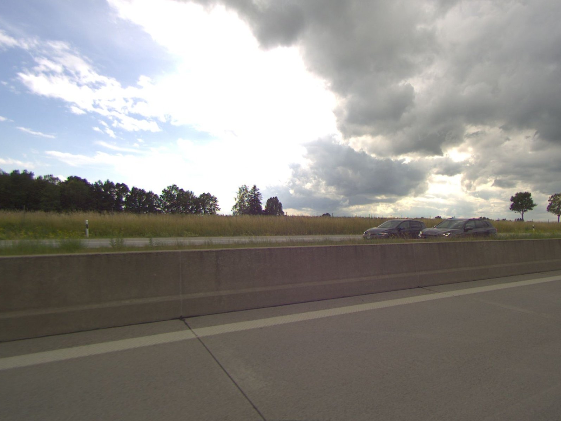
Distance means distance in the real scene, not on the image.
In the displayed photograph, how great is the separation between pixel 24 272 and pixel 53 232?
1.78 metres

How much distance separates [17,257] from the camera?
4.19 metres

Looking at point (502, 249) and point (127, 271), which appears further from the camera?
point (502, 249)

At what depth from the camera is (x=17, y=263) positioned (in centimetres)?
419

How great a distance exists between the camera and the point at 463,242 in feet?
27.3

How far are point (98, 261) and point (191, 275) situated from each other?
1.21 m

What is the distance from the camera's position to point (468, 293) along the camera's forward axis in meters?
6.30

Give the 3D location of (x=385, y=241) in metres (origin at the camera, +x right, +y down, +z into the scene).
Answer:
(2.18, 0.62, 7.09)

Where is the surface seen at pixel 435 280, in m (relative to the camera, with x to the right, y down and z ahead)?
(3.46, 1.50, 7.57)

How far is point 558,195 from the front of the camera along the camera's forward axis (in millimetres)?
72754

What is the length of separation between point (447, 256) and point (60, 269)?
24.8 ft

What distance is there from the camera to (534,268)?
961 cm

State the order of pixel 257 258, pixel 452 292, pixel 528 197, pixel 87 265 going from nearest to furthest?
pixel 87 265, pixel 257 258, pixel 452 292, pixel 528 197

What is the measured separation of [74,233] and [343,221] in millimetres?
30855

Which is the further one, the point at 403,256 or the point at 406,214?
the point at 406,214

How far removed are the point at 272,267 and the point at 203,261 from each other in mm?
1135

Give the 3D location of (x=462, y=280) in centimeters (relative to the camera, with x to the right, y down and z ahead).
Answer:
(416, 154, 771)

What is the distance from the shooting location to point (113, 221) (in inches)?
1010

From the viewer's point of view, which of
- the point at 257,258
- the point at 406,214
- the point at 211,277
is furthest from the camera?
the point at 406,214

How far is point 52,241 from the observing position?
5914 millimetres

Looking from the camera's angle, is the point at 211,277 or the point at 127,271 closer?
the point at 127,271

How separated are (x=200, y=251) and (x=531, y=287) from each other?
6817 mm

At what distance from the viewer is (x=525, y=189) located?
6697 centimetres
